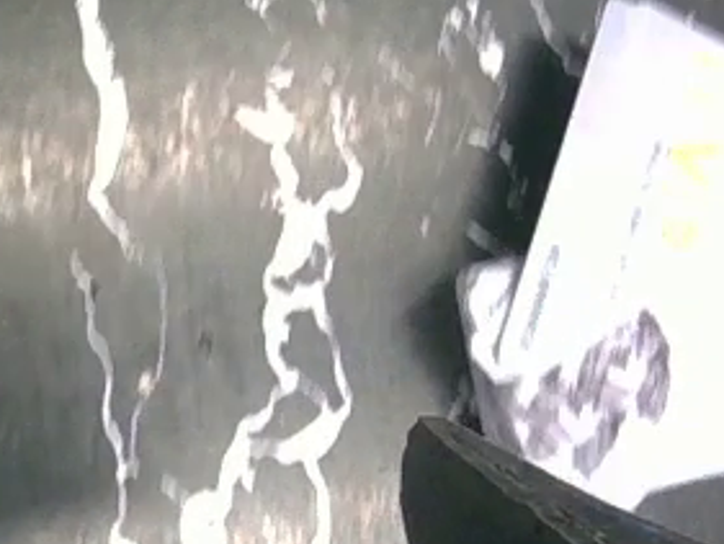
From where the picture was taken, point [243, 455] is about 0.25 metres away.
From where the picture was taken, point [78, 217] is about 0.24 metres away.
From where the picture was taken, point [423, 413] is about 0.27 metres away.
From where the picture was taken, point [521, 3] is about 0.28 metres away.
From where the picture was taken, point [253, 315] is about 0.25 metres away.
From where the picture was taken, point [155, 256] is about 0.24 metres away.
